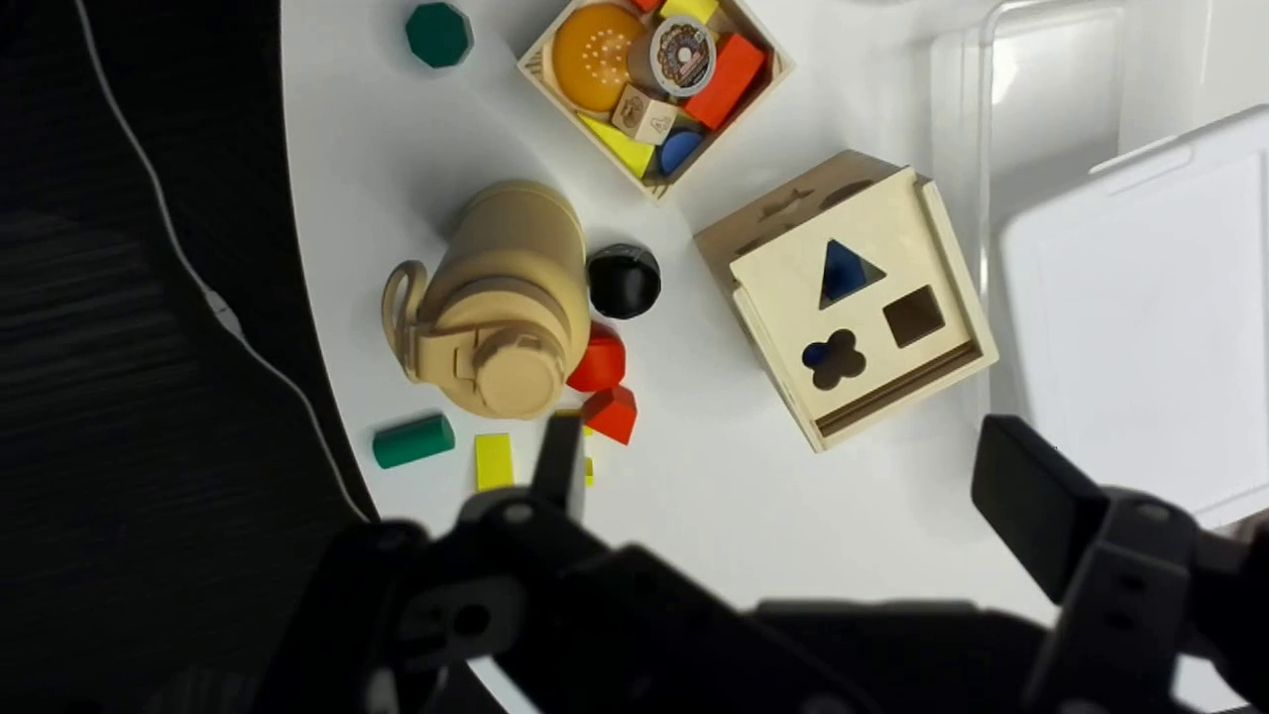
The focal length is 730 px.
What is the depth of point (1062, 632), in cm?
8.1
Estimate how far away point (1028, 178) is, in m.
0.605
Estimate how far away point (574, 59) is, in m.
0.494
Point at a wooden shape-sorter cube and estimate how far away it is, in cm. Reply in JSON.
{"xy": [864, 306], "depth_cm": 48.7}
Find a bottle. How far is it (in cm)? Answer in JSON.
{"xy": [530, 233], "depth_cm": 41.3}
